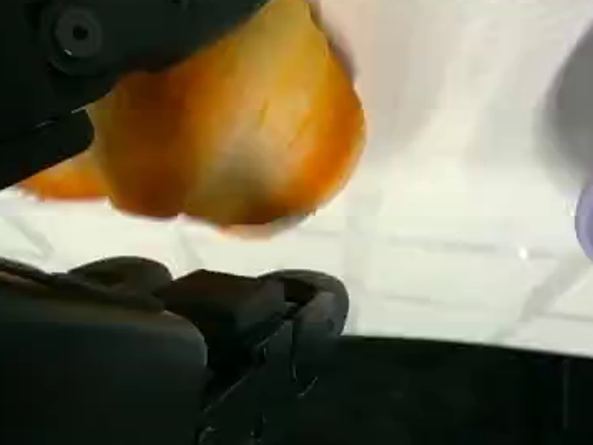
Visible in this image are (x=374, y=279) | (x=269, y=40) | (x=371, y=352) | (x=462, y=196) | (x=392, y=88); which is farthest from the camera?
(x=371, y=352)

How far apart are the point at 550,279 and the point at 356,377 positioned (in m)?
0.426

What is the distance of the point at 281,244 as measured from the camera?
29.9cm

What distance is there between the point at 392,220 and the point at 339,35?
0.380 ft

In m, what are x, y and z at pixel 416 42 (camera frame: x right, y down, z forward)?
(0.028, -0.042, 0.153)

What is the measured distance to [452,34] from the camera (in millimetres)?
149

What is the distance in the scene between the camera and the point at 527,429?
69.2cm

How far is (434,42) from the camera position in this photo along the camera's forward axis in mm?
153

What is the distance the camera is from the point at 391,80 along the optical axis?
169 millimetres

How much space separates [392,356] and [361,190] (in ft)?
1.651

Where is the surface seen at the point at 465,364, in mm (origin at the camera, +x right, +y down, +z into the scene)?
(172, 146, 710)

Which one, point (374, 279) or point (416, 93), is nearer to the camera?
point (416, 93)

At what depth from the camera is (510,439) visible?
691mm

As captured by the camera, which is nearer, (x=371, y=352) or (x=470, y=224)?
(x=470, y=224)

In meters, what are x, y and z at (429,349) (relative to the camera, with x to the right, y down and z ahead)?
(0.137, 0.132, 0.714)

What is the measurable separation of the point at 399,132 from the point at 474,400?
56.8cm

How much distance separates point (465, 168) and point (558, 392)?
0.550m

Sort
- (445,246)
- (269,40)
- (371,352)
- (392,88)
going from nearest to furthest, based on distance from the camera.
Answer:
(269,40) < (392,88) < (445,246) < (371,352)

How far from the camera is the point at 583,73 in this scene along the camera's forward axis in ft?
0.519

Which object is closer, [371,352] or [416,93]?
[416,93]

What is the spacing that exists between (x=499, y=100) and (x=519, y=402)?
1.940ft

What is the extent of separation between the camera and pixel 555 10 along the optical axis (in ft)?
0.455

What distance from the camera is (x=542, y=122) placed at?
0.593 ft
